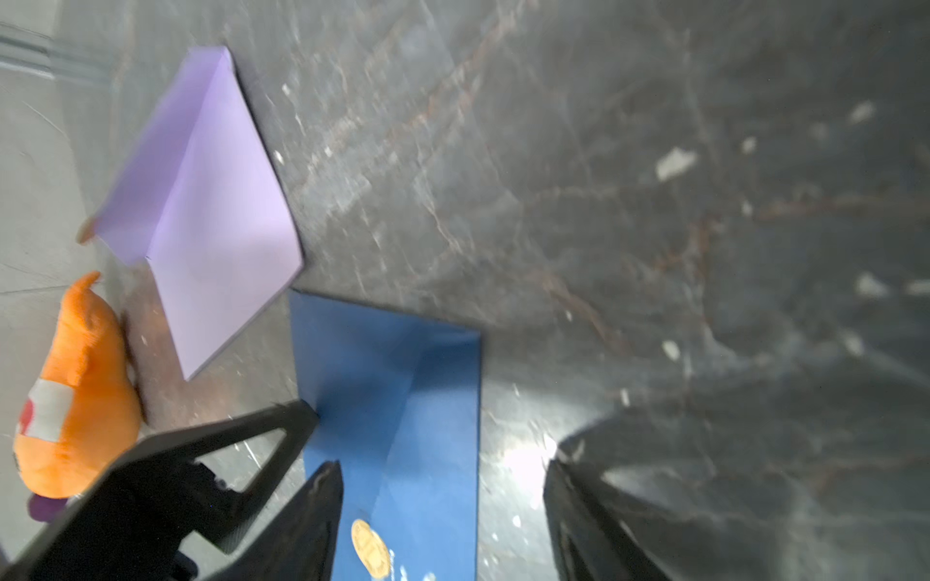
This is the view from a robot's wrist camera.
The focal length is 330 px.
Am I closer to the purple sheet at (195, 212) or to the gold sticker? the gold sticker
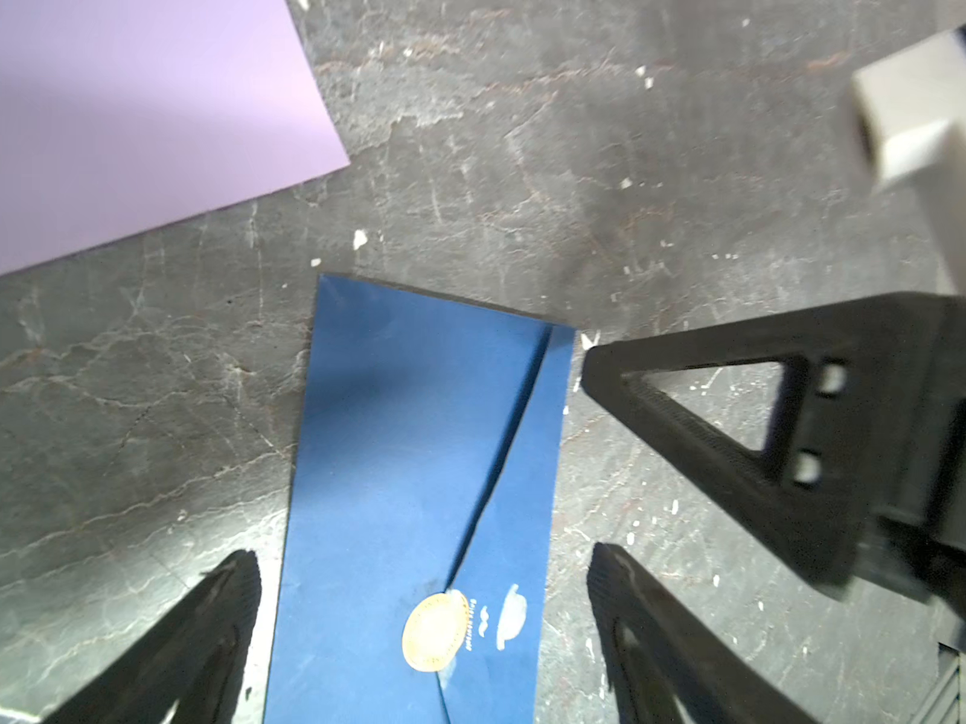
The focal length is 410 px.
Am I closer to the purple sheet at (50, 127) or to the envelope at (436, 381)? the envelope
